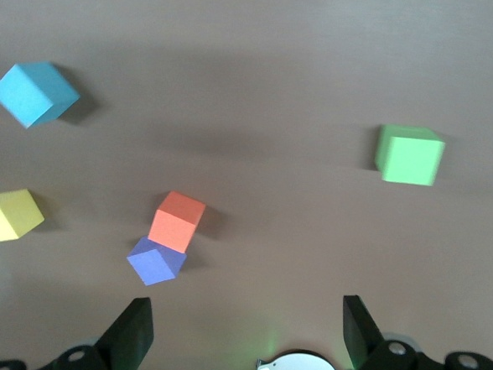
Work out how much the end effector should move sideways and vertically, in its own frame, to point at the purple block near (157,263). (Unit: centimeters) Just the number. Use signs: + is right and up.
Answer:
-16.7, -11.0
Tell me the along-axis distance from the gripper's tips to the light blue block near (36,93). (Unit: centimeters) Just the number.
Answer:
27.5
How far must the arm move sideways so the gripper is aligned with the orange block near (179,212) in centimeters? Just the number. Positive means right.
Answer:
-12.2
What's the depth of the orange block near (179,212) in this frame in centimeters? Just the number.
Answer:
48.7
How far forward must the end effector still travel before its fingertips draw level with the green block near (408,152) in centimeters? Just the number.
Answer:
25.0
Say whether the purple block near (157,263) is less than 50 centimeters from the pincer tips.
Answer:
yep
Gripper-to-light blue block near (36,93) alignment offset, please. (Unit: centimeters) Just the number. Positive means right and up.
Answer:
-29.1, +14.5
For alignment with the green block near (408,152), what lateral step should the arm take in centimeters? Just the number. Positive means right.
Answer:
+18.7
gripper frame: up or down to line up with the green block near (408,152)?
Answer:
up
